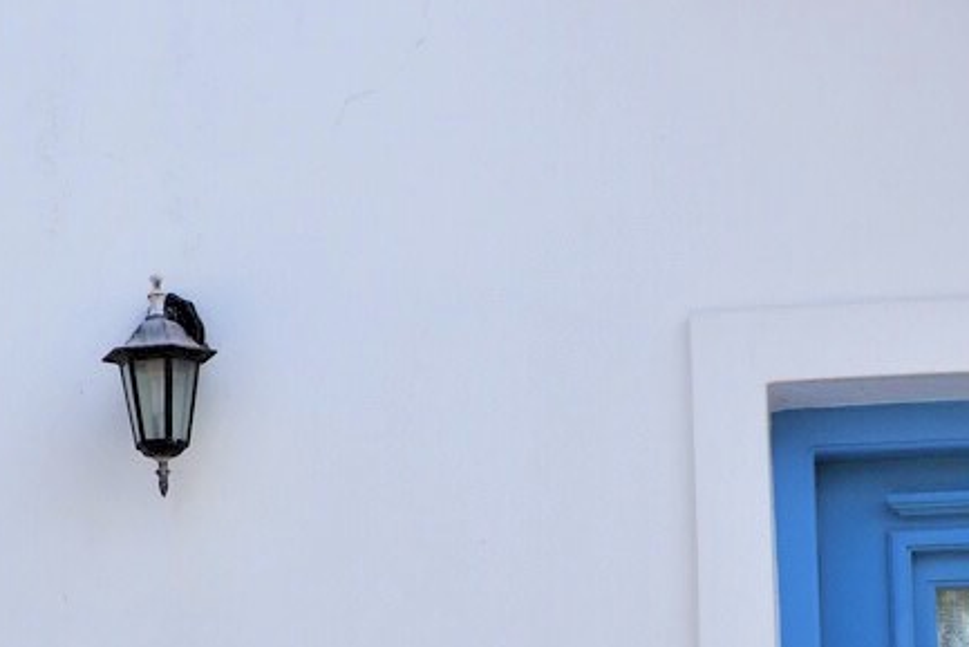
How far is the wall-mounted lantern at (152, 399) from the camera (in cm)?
442.2
